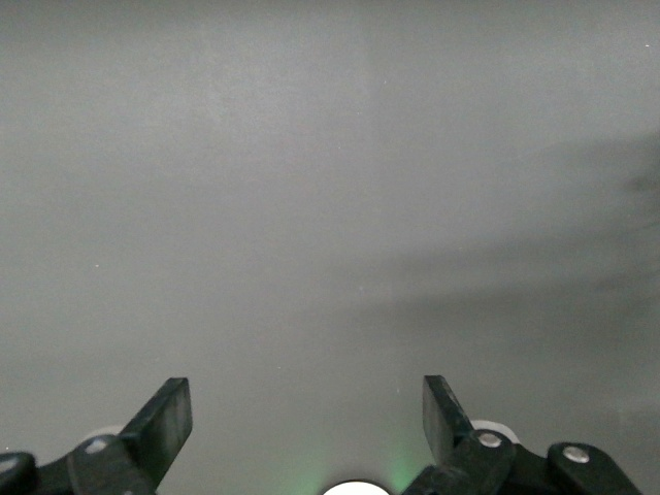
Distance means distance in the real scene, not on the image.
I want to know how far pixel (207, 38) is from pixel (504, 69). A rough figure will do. Somewhere around 40 cm.
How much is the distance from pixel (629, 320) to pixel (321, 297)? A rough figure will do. Just about 48 cm.
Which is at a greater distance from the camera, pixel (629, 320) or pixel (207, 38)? Pixel (629, 320) is deeper.
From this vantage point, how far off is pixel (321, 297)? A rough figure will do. The depth is 61 cm.
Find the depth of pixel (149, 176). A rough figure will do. Its depth is about 57 cm.
